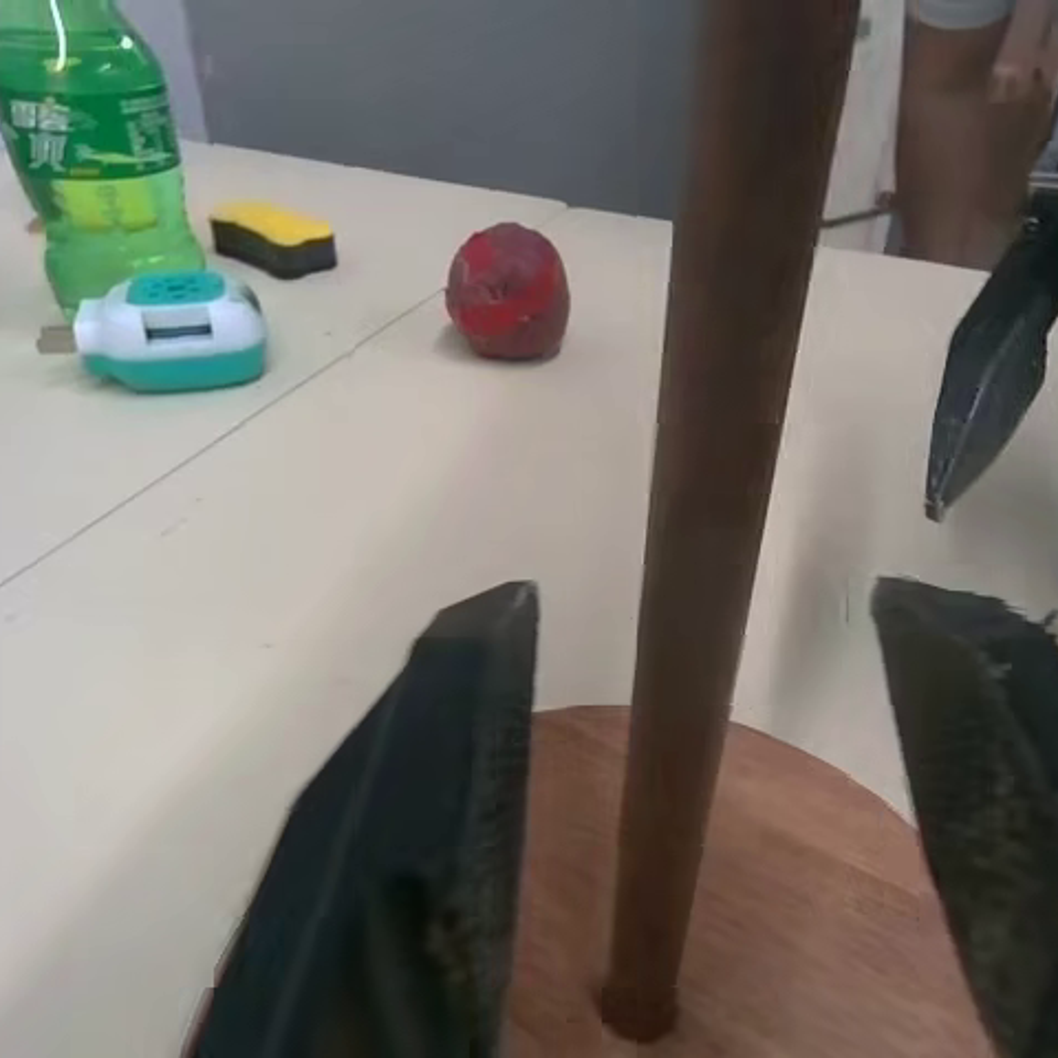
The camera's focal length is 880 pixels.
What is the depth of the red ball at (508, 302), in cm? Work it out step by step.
Actual size ≈ 5.9 cm
Edge pixels: (508, 223), (508, 360)
Size in the image = 360 - 223 = 137 px
Depth = focal length * actual size / size in the image = 880 * 5.9 / 137 = 37.9 cm
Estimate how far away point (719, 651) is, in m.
0.097
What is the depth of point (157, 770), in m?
0.205
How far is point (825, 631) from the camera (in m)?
0.264
